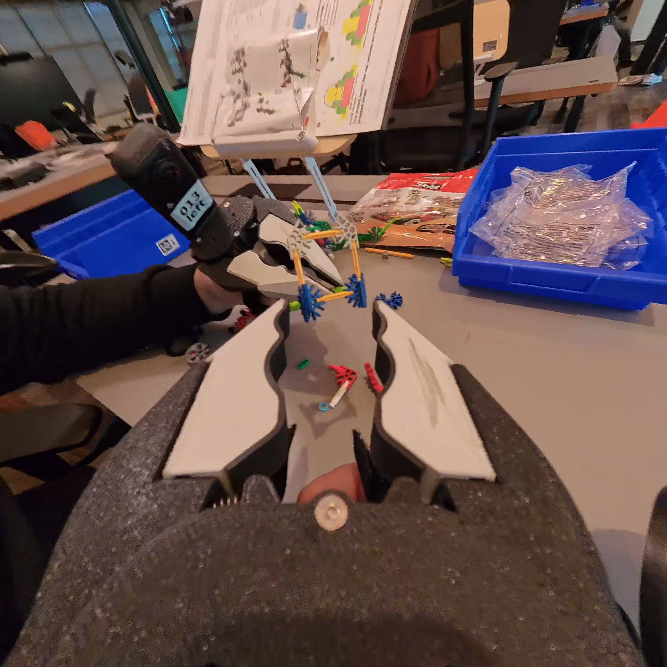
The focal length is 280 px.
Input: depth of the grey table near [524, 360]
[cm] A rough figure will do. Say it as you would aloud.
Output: Twenty-nine centimetres.
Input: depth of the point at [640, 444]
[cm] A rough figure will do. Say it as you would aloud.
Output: Twenty-two centimetres.
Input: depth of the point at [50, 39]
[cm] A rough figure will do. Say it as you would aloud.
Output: Four hundred ninety-one centimetres.
